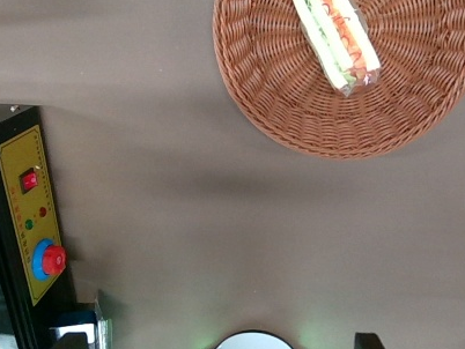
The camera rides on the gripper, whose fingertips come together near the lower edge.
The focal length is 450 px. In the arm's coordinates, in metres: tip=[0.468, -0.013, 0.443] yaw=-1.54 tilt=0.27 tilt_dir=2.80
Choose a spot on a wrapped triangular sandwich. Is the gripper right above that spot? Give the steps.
Wrapped triangular sandwich: at (334, 23)
Going straight down, the gripper lands at: (280, 99)
Gap right in the picture ≈ 0.056 m
Gap up in the picture ≈ 0.091 m
Picture right, in the arm's axes = (cos(yaw), sin(yaw)) = (cos(-1.54), sin(-1.54)) = (0.031, -1.000)
Picture up, in the arm's axes = (-sin(yaw), cos(yaw)) = (1.000, 0.031)
Move = gap right × picture right + gap up × picture up = 0.056 × (0.031, -1.000) + 0.091 × (1.000, 0.031) = (0.093, -0.053) m
New position = tip + move = (0.468, -0.013) + (0.093, -0.053) = (0.561, -0.066) m
Distance to move = √(0.093² + (-0.053)²) = 0.107 m
Lined up (within 0.02 m)? 0.107 ≥ 0.02, so no
